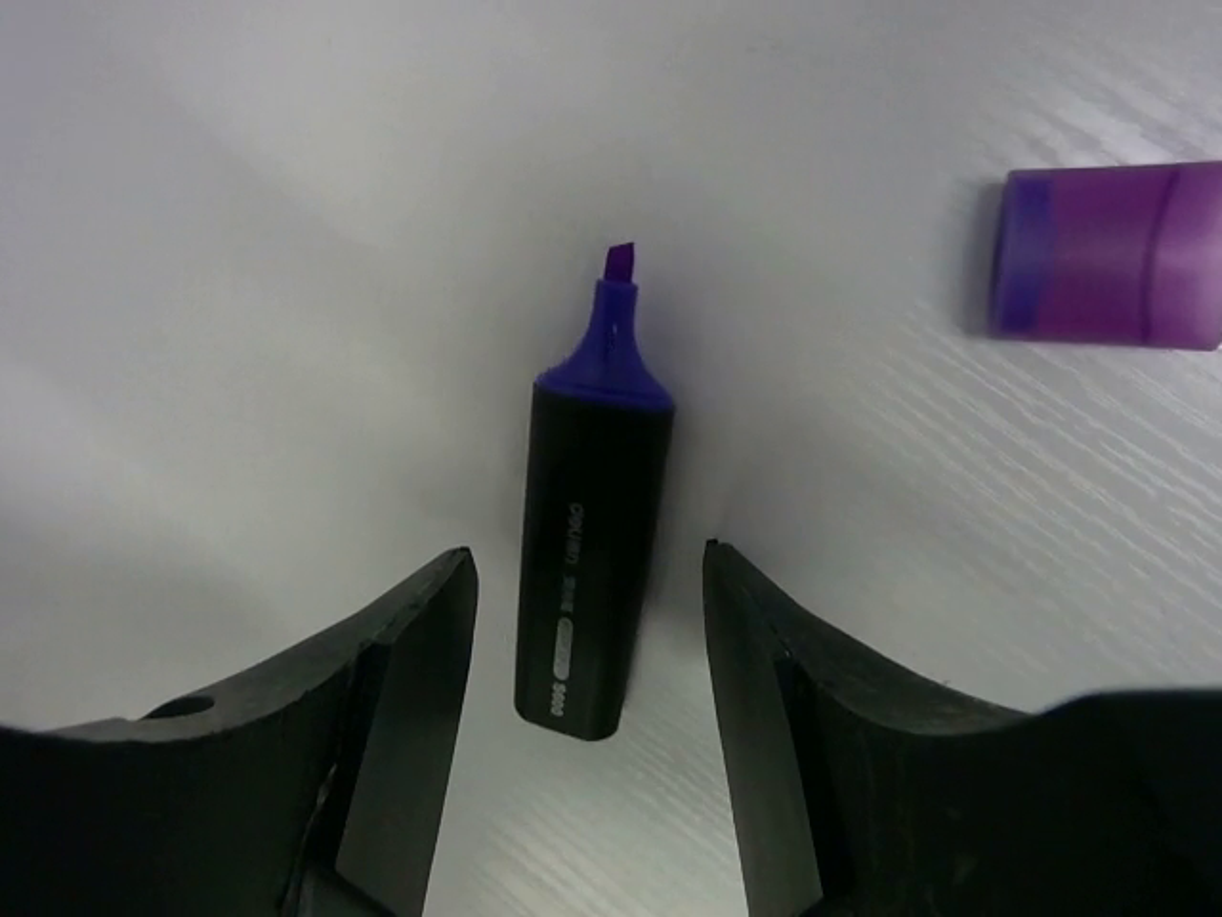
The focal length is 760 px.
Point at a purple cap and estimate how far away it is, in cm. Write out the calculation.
Pixel: (1110, 253)
Edges: (1106, 169), (1106, 342)
Span in the image = 342 - 169 = 173 px
True span ≈ 2.5 cm
Depth = focal length · true span / span in the image = 760 · 2.5 / 173 = 11.0 cm
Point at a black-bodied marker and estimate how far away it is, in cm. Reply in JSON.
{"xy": [600, 411], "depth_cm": 13.5}
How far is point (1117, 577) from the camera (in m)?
0.128
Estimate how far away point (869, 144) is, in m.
0.125
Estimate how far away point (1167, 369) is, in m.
0.119
